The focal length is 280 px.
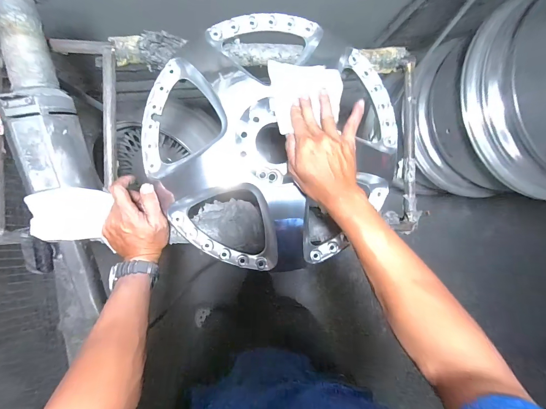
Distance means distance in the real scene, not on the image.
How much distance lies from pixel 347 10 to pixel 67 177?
0.74 m

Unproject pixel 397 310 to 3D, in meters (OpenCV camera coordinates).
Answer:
(0.146, 0.124, 0.339)

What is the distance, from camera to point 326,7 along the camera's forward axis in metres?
0.71

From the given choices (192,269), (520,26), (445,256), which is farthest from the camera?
(445,256)

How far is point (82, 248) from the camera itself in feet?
1.41

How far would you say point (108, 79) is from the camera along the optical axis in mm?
442

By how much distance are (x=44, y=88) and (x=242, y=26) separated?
311 millimetres

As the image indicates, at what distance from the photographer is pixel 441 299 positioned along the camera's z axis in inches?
12.77

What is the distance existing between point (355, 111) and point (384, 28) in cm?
54.7

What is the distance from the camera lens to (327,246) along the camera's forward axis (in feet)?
1.60

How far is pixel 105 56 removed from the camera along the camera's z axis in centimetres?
43.7

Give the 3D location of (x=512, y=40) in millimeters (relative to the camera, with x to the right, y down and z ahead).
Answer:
(466, -320, 544)

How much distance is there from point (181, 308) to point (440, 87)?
1.13 meters

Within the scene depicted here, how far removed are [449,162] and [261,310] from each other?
2.640 ft

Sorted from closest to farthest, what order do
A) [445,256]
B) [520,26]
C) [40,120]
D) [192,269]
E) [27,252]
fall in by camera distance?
[40,120] → [27,252] → [520,26] → [192,269] → [445,256]

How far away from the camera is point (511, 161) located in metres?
0.59

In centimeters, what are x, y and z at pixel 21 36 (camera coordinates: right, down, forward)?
(-35.3, -23.5, 37.2)

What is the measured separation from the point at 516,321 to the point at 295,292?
95.3 centimetres

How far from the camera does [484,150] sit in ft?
2.04

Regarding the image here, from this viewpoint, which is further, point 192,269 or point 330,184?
point 192,269

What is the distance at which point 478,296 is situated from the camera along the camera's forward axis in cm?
136.8

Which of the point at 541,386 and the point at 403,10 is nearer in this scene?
the point at 403,10

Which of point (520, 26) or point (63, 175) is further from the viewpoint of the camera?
point (520, 26)
